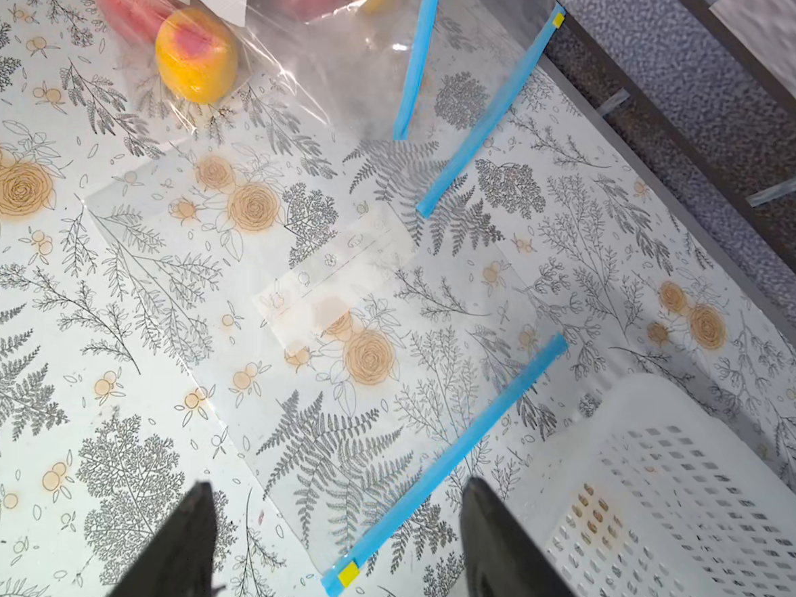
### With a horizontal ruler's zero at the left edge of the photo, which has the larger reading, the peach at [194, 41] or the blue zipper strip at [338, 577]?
The blue zipper strip.

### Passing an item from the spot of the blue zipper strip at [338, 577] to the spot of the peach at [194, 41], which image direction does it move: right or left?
Left.

